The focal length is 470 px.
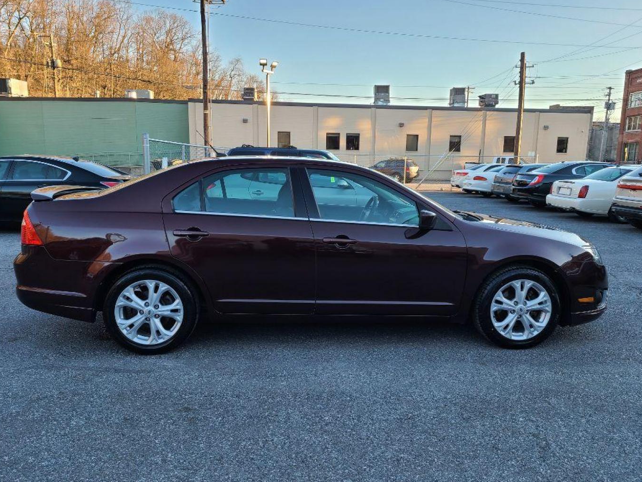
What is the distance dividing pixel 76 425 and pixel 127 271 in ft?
4.26

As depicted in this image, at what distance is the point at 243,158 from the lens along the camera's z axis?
13.0ft

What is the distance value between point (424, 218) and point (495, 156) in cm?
3478

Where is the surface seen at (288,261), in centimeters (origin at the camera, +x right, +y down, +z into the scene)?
(-26, 16, 377)

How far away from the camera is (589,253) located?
411 cm

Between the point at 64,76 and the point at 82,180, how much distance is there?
41.9 metres

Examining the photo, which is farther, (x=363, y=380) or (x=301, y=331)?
(x=301, y=331)

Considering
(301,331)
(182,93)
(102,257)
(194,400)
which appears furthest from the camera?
(182,93)

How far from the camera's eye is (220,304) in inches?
150

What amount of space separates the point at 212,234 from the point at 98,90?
4695 cm

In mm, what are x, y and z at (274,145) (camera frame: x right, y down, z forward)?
(-3341, -6893, 34313)

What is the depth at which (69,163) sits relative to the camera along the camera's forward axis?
28.7 ft

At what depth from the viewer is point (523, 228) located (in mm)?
4212

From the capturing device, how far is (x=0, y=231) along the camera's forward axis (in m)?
9.54

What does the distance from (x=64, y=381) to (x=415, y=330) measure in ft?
9.60

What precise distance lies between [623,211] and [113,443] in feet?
35.1

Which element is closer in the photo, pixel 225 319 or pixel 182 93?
pixel 225 319

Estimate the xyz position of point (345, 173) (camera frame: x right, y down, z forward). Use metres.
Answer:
(0.21, -0.57, 4.00)

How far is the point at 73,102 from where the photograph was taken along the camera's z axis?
30479 millimetres

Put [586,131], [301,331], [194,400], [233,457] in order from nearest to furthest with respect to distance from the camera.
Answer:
[233,457] < [194,400] < [301,331] < [586,131]

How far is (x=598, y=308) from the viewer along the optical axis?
412 cm

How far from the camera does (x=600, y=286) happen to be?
410cm
